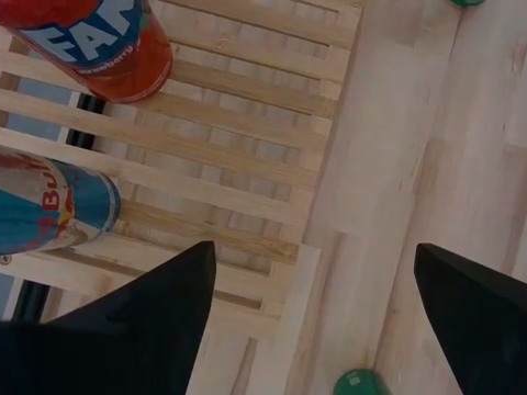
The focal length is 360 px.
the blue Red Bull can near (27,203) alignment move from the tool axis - left by 12.5 centimeters / up by 0.2 centimeters
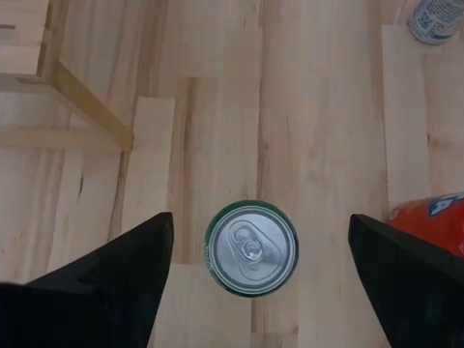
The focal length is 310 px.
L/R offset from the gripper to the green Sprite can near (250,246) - left by 0.4 centimeters
